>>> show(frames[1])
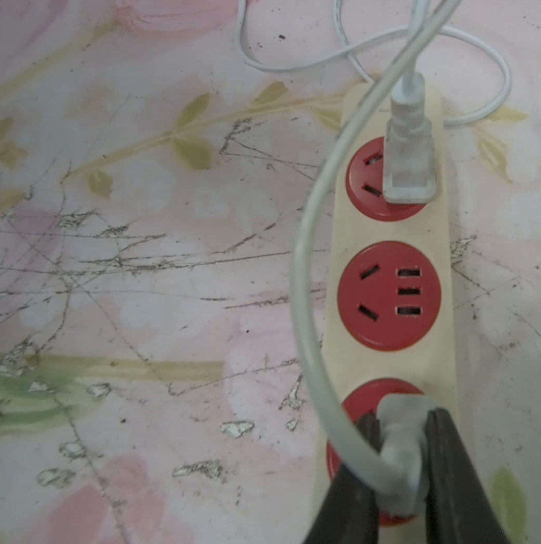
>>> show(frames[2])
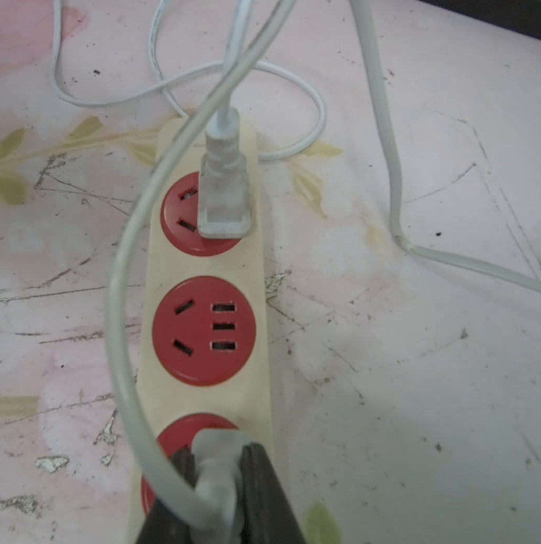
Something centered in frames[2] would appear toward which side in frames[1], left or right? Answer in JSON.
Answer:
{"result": "right"}
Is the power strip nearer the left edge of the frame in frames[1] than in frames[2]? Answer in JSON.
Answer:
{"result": "no"}
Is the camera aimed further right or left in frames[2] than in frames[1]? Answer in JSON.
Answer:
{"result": "right"}
